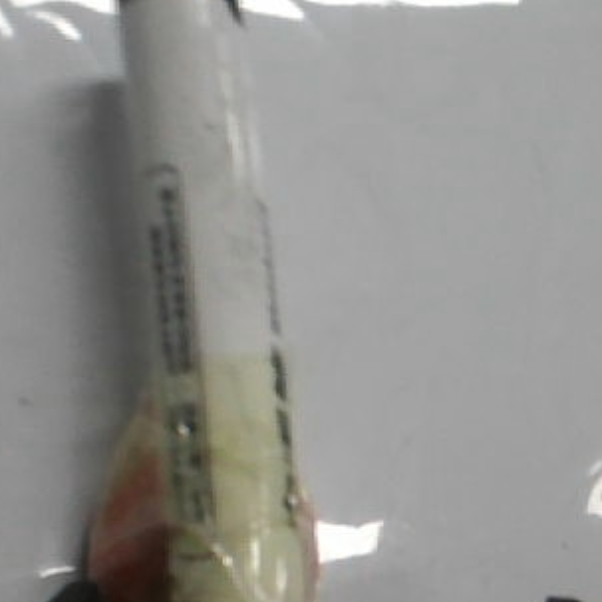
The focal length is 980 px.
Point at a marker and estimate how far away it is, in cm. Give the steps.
Position in the image: (237, 565)
Edge pixels: (164, 428), (289, 419)
Size in the image = √((289 − 164)² + (428 − 419)²) = 125 px
True size ≈ 1.4 cm
Distance from the camera = focal length × true size / size in the image = 980 × 1.4 / 125 = 11.0 cm
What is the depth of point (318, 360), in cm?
14.0
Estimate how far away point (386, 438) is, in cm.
14.3
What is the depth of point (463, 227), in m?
0.150
